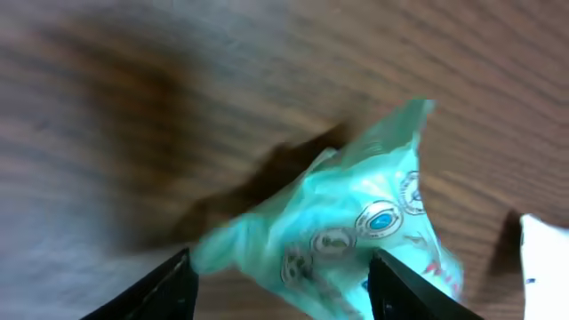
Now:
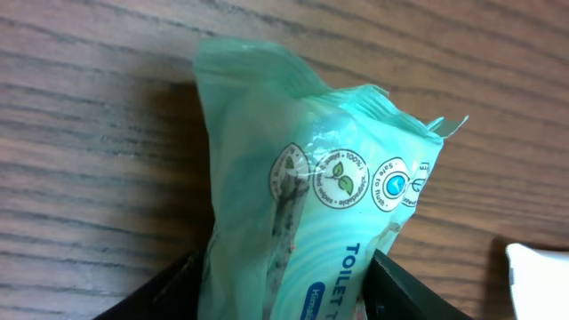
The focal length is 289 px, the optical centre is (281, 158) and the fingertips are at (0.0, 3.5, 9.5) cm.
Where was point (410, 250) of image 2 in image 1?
[455, 213]
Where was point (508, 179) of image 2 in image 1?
[527, 166]
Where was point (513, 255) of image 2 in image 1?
[526, 223]
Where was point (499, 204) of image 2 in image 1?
[518, 185]
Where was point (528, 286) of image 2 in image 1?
[536, 251]
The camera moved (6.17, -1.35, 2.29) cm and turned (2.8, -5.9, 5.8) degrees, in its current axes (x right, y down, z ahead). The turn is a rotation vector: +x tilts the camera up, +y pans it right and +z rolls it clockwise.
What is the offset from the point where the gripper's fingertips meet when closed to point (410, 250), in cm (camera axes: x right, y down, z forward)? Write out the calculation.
Match in image 1: (455, 213)
Lens distortion: small
Corrected for the turn = (455, 213) rotated by (-2.8, 5.9, -5.8) degrees = (506, 211)
Parallax in x = 506 - 410 = 96 px
Pixels from centre = 506 - 281 = 225 px
Depth = (focal length × move right - pixels from centre × move ahead) / parallax = (289 × 6.17 - 225 × 2.29) / 96 = (1783.13 - 515.25) / 96 = 1267.88 / 96 = 13.2 cm
Right of the camera = (x - centre x) × depth / focal length = (410 - 281) × 13.2 / 289 = 5.9 cm
Down from the camera = (y - centre y) × depth / focal length = (250 - 158) × 13.2 / 289 = 4.2 cm
Offset = (right, down, depth) - fingertips = (5.9, 4.2, 13.2) - (0.0, 3.5, 9.5) = (5.9, 0.7, 3.7) cm
Would closing now pinch that exact spot? no
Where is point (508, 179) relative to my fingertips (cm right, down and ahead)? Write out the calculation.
Match in image 1: (527, 166)
Lens distortion: small
Corrected for the turn = (527, 166) rotated by (-2.8, 5.9, -5.8) degrees = (584, 153)
Parallax in x = 584 - 508 = 76 px
Pixels from centre = 584 - 281 = 303 px
Depth = (focal length × move right - pixels from centre × move ahead) / parallax = (289 × 6.17 - 303 × 2.29) / 76 = (1783.13 - 693.87) / 76 = 1089.26 / 76 = 14.3 cm
Right of the camera = (x - centre x) × depth / focal length = (508 - 281) × 14.3 / 289 = 11.2 cm
Down from the camera = (y - centre y) × depth / focal length = (179 - 158) × 14.3 / 289 = 1.0 cm
Offset = (right, down, depth) - fingertips = (11.2, 1.0, 14.3) - (0.0, 3.5, 9.5) = (11.2, -2.5, 4.8) cm
Would closing now pinch that exact spot? no
